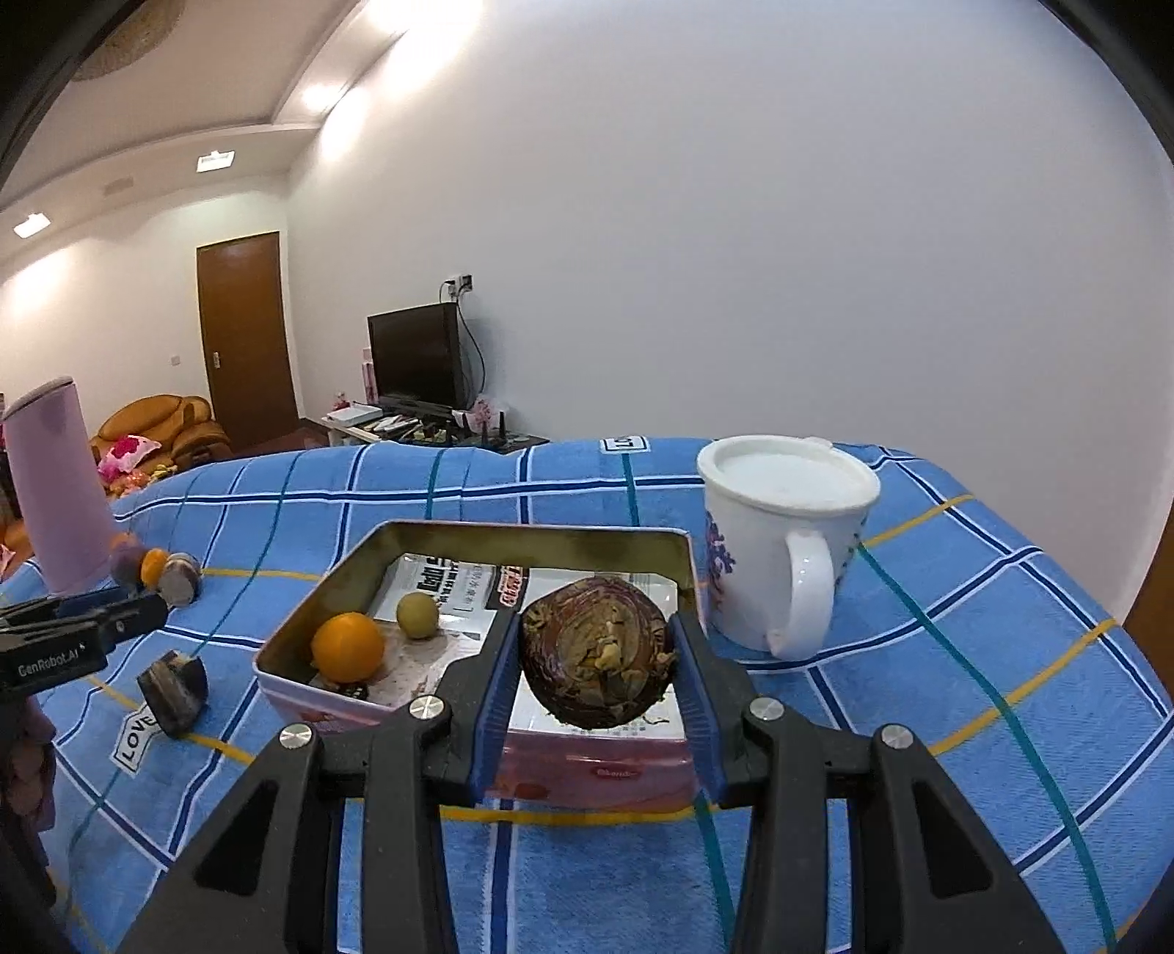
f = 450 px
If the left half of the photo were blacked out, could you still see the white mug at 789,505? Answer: yes
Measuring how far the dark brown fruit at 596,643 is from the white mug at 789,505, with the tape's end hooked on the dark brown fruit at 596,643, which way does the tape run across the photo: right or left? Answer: right
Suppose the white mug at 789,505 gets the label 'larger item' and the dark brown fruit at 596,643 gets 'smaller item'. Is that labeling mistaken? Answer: no
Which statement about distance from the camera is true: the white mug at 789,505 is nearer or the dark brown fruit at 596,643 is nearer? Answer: the dark brown fruit is nearer
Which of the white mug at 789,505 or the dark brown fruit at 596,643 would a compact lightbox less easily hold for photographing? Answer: the white mug
